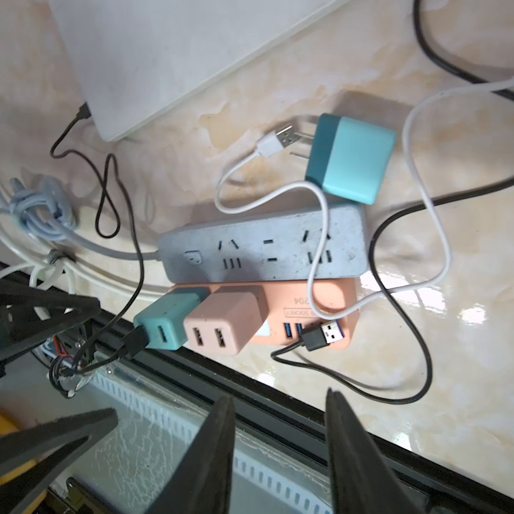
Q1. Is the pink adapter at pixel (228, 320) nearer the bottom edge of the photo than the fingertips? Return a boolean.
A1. false

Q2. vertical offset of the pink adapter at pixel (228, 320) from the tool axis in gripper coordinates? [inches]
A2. down 1.1 in

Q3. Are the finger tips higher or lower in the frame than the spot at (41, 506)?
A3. higher

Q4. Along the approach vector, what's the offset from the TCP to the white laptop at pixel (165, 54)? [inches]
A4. 7.3 in

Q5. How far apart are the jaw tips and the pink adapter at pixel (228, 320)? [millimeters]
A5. 91 mm

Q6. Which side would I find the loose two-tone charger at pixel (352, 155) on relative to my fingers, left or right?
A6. right

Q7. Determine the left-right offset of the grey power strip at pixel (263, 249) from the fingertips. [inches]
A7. left 0.5 in

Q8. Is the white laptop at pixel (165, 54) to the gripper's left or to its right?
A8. left

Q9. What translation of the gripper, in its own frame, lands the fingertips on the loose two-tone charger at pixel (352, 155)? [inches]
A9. right 1.6 in, up 2.3 in and forward 4.4 in

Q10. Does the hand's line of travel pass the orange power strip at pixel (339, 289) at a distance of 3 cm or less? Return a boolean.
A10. false

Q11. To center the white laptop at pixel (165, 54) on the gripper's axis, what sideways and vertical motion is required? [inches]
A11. left 3.3 in and up 4.5 in

